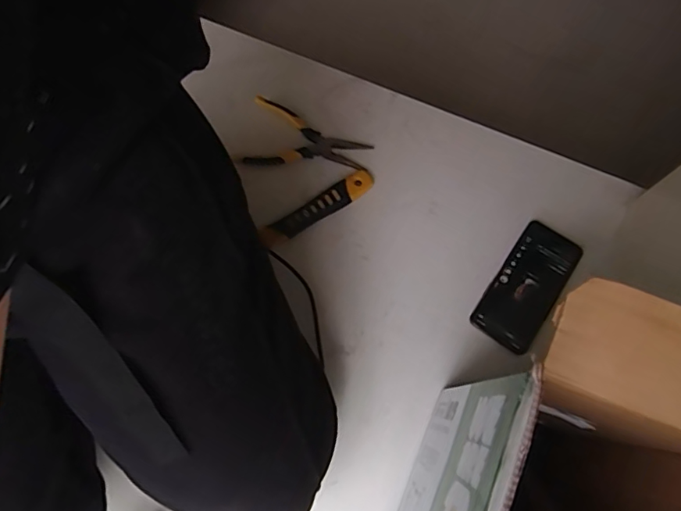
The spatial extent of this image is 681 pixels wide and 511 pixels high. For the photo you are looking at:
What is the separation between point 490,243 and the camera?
2.158ft

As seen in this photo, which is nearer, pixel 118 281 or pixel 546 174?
pixel 118 281

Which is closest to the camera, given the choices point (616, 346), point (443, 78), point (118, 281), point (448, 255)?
point (616, 346)

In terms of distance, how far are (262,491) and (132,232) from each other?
25.2 centimetres

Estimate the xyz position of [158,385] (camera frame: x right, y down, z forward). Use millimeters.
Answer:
(-138, 98, 391)

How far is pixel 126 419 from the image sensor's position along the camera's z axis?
1.315 ft

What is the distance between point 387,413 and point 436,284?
0.561 ft

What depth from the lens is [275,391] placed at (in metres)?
0.436

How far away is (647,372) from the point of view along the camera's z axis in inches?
10.40

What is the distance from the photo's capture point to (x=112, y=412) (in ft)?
1.309

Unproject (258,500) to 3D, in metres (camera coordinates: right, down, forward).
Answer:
(-0.071, 0.213, 0.452)

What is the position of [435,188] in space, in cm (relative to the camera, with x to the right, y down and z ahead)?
(13.2, -9.3, 68.6)

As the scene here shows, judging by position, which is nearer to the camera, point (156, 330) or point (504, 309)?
point (156, 330)

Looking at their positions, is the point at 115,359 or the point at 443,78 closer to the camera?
the point at 115,359

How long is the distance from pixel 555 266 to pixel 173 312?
46.8cm

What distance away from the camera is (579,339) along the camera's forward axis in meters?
0.271

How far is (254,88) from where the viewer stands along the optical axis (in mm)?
719

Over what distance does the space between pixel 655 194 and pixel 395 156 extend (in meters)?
0.346

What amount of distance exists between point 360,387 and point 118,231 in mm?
363

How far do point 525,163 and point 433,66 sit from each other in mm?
1534

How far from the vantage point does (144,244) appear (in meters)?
0.362

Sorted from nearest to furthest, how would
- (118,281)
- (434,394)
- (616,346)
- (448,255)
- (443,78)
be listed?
(616,346) < (118,281) < (434,394) < (448,255) < (443,78)

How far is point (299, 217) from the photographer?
66.0cm
